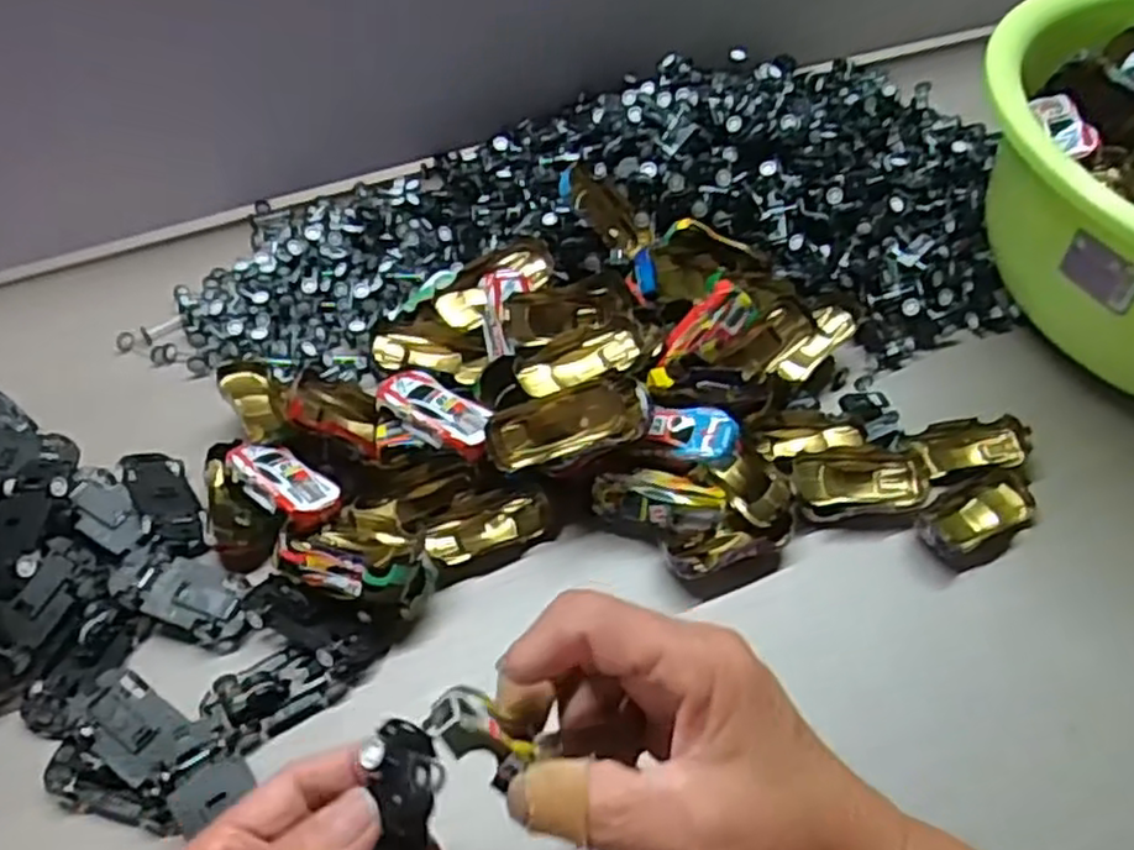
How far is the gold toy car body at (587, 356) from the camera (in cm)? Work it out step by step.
Edges: (515, 378), (643, 336)
Physical size ≈ 6.7 cm
Apparent size = sqrt((643 - 515)^2 + (378 - 336)^2) = 135 px
Focal length ≈ 860 px
Distance from the camera = focal length * physical size / apparent size = 860 * 6.7 / 135 = 42.7 cm
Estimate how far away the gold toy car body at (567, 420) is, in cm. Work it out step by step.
Edges: (487, 451), (648, 404)
Physical size ≈ 7.7 cm
Apparent size = sqrt((648 - 487)^2 + (451 - 404)^2) = 168 px
Distance from the camera = focal length * physical size / apparent size = 860 * 7.7 / 168 = 39.4 cm
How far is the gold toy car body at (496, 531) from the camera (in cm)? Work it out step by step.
Edges: (428, 556), (548, 500)
Physical size ≈ 6.5 cm
Apparent size = sqrt((548 - 428)^2 + (556 - 500)^2) = 132 px
Distance from the camera = focal length * physical size / apparent size = 860 * 6.5 / 132 = 42.3 cm
